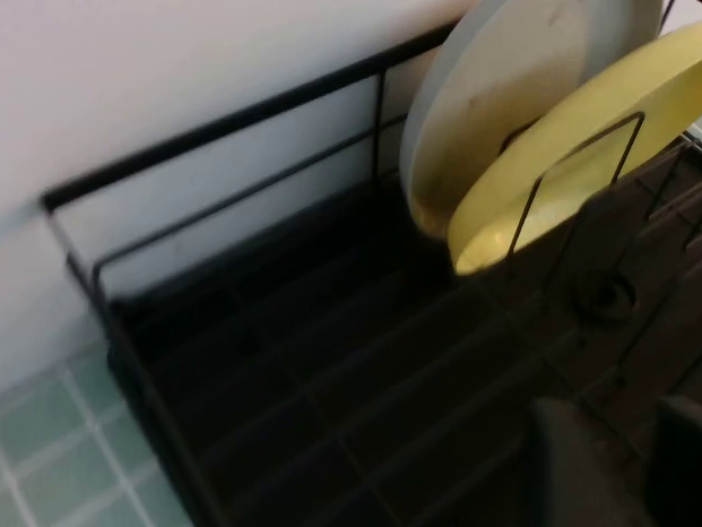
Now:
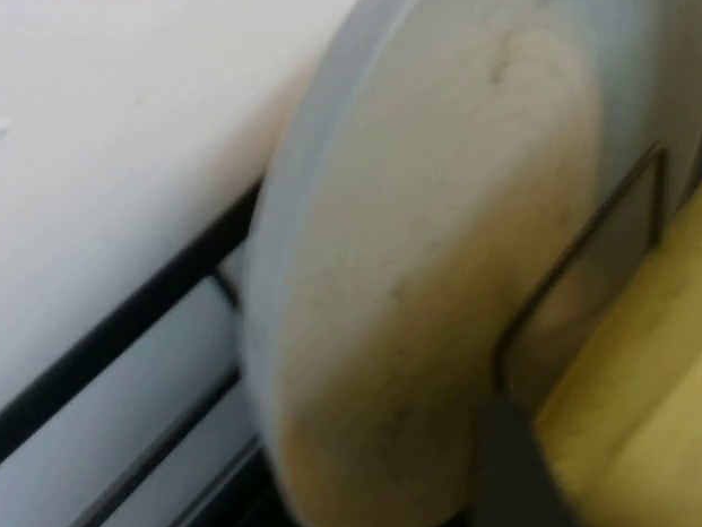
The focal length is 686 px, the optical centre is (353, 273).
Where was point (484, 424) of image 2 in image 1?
on the gripper
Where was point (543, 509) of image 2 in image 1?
on the gripper
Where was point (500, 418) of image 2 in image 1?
on the gripper
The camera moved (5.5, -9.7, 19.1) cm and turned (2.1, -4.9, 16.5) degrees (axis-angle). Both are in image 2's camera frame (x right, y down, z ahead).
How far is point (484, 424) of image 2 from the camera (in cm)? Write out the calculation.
Match in image 1: it moves with the camera, so can't triangulate
Depth by eye ≈ 10.2 cm
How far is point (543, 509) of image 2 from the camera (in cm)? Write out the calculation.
Match in image 1: it moves with the camera, so can't triangulate
Depth by eye ≈ 7.9 cm
